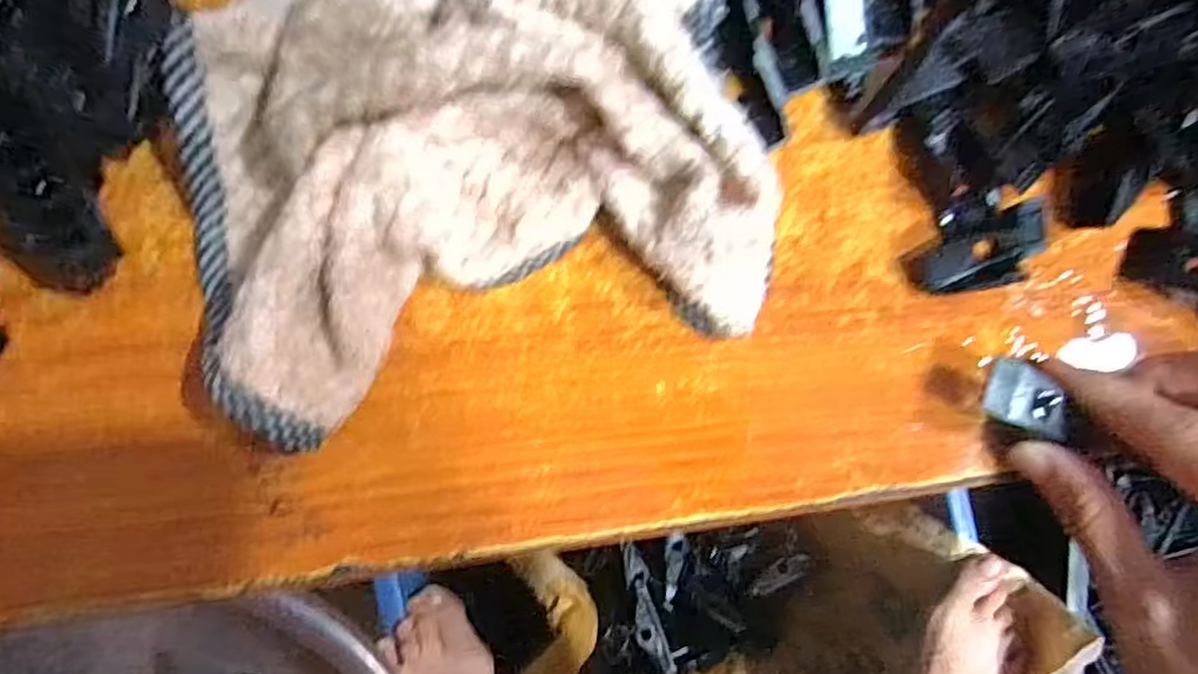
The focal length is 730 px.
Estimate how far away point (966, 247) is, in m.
0.22
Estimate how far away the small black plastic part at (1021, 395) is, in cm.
21.4
